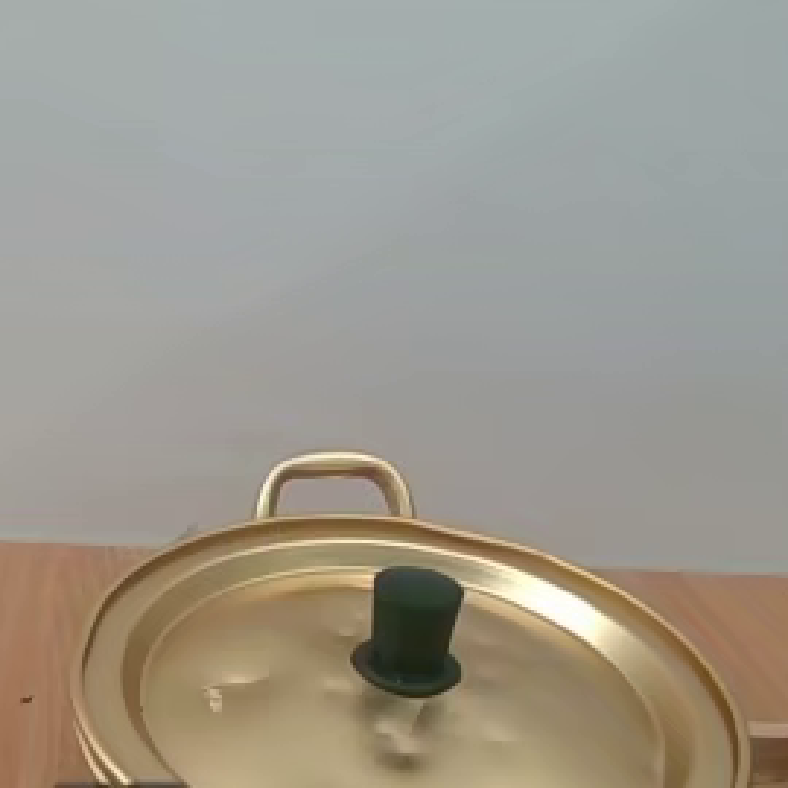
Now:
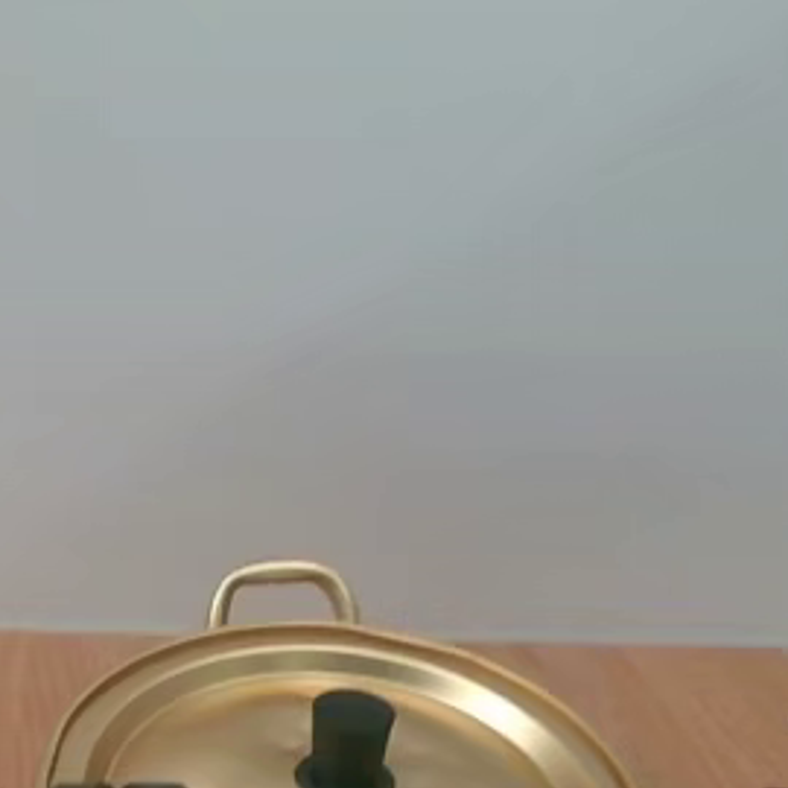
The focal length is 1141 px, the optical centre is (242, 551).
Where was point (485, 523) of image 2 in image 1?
[545, 436]
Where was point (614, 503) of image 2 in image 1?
[682, 416]
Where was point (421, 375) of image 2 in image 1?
[482, 270]
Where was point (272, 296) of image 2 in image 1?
[326, 180]
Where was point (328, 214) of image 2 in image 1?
[387, 90]
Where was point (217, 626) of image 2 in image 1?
[264, 516]
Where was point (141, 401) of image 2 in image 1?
[184, 294]
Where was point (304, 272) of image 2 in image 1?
[361, 155]
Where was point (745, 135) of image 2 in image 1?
out of view
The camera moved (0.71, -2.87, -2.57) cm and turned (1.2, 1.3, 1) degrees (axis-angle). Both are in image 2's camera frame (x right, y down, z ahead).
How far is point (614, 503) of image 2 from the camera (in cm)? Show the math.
In image 1: (682, 416)
Lens distortion: small
Without the rotation = (682, 416) rotated by (-1.2, -1.3, -1) degrees = (649, 434)
Parallax in y = 434 - 503 = -69 px
Pixels from centre = 434 - 551 = -117 px
Depth = (focal length · move down - pixels from centre · move ahead) / parallax = (1141 · (-2.87) - (-117) · (-2.57)) / (-69) = (-3274.67 - 300.69) / (-69) = -3575.36 / (-69) = 51.8 cm
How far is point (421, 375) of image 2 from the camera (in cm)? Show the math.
In image 1: (482, 270)
Lens distortion: small
Without the rotation = (482, 270) rotated by (-1.2, -1.3, -1) degrees = (449, 293)
Parallax in y = 293 - 375 = -82 px
Pixels from centre = 293 - 551 = -258 px
Depth = (focal length · move down - pixels from centre · move ahead) / parallax = (1141 · (-2.87) - (-258) · (-2.57)) / (-82) = (-3274.67 - 663.06) / (-82) = -3937.73 / (-82) = 48.0 cm
